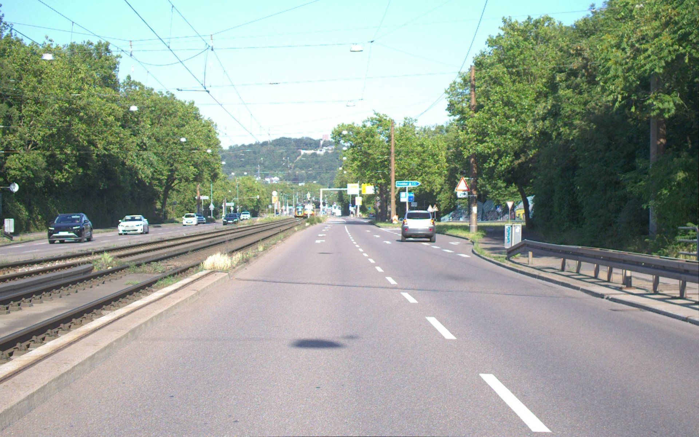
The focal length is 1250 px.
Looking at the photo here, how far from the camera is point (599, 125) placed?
43.4 metres

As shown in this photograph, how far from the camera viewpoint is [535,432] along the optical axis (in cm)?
848

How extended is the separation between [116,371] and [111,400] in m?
1.72

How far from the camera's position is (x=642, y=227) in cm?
3920

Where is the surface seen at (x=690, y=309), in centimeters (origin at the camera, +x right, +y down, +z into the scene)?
(517, 143, 1879)

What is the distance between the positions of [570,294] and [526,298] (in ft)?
5.54

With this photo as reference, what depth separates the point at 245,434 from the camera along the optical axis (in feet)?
26.9

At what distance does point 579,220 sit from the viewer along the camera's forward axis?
54679mm

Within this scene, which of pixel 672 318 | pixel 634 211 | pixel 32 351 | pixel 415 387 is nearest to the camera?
pixel 415 387

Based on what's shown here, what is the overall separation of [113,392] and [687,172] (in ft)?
88.3

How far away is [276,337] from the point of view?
46.9 ft

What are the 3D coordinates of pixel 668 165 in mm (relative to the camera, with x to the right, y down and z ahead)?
(9260, -1402, 35887)

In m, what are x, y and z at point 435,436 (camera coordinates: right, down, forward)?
(0.58, 1.46, 8.26)

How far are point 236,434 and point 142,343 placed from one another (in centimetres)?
532

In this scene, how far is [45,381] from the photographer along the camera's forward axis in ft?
31.1

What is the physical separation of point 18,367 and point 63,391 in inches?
89.8

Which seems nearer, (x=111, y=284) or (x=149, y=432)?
(x=149, y=432)

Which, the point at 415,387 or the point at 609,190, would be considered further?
the point at 609,190

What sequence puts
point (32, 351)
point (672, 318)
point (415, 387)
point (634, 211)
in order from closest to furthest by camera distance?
point (415, 387) < point (32, 351) < point (672, 318) < point (634, 211)

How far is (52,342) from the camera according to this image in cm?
1356

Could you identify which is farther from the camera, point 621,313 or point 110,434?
point 621,313

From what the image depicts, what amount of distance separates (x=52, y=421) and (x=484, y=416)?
307cm

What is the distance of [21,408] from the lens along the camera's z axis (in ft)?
27.4
